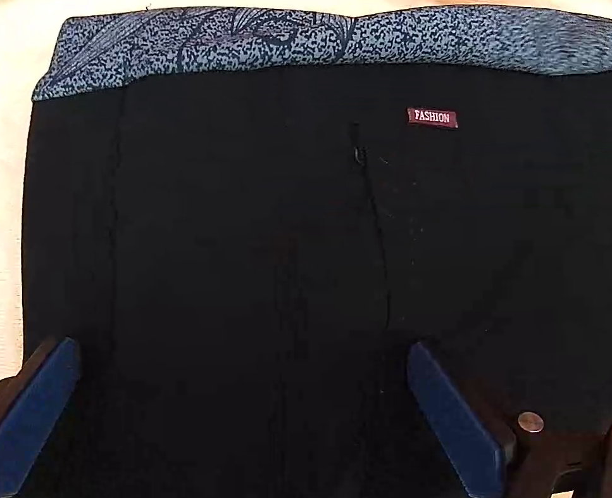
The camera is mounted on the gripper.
1. Can you tell how far the spot at (294, 478) is from the camera, in metres? Tell me briefly.
Looks like 0.104 metres.
2. How far away does the spot at (377, 468) sit from the point where this was shot, in metres? Tell me briefly.
About 0.108 metres.
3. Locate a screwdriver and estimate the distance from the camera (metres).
I don't see any screwdriver in this image.
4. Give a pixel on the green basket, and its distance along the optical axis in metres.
I don't see any green basket in this image.
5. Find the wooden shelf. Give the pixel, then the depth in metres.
The camera can't see the wooden shelf from here.
